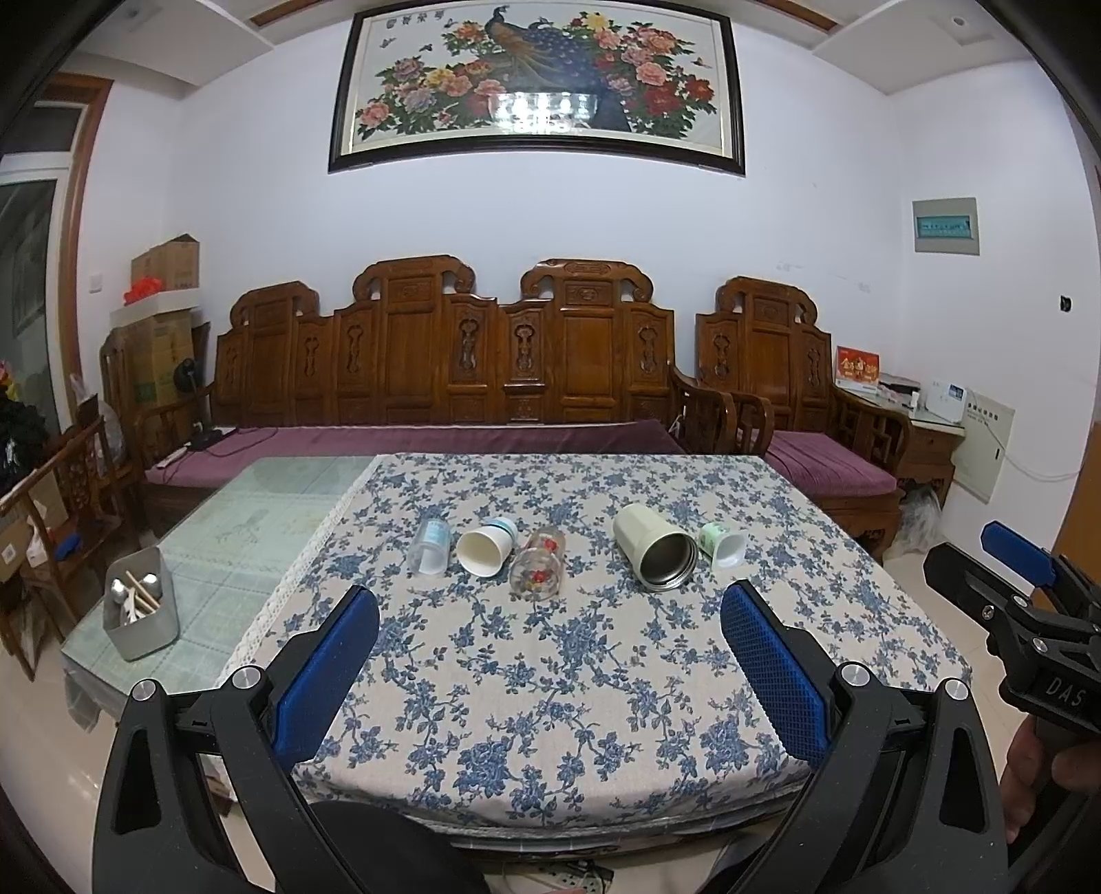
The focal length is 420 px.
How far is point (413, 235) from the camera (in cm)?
149.7
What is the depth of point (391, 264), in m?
1.517
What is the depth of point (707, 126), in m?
1.304
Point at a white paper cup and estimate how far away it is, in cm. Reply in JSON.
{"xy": [483, 547], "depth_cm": 57.8}
